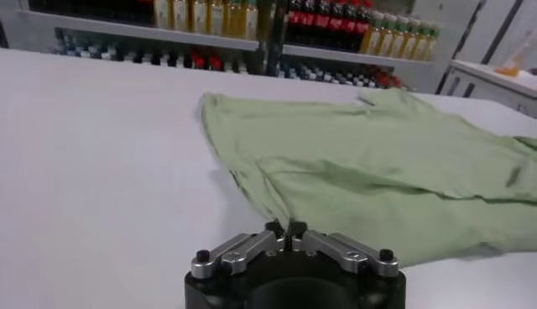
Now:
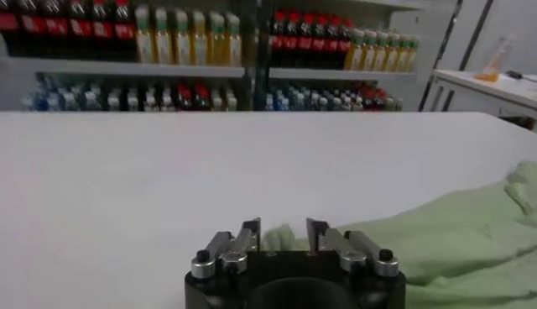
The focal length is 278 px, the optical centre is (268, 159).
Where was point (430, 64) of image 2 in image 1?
[449, 54]
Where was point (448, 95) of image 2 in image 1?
[467, 88]
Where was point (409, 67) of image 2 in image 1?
[426, 56]
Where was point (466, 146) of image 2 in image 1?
[466, 128]
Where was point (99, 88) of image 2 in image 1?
[115, 50]
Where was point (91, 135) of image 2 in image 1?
[101, 79]
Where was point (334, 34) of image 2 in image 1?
[352, 15]
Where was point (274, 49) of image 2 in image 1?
[290, 24]
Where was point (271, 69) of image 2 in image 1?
[285, 45]
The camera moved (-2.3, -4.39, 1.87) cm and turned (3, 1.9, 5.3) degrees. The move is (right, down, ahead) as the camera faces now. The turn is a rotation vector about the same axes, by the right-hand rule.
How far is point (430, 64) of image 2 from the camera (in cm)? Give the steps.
In image 1: (449, 54)
Lens distortion: small
With the camera's turn undone = (449, 54) rotated by (-3, -1.9, -5.3) degrees = (424, 57)
Parallax in y = 57 - 64 = -7 px, too small to triangulate
Estimated depth ≈ 146.6 cm
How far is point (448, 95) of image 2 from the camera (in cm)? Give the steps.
In image 1: (467, 88)
Lens distortion: small
With the camera's turn undone = (467, 88) rotated by (-3, -1.9, -5.3) degrees = (444, 88)
Parallax in y = 88 - 95 = -7 px, too small to triangulate
Estimated depth ≈ 239.9 cm
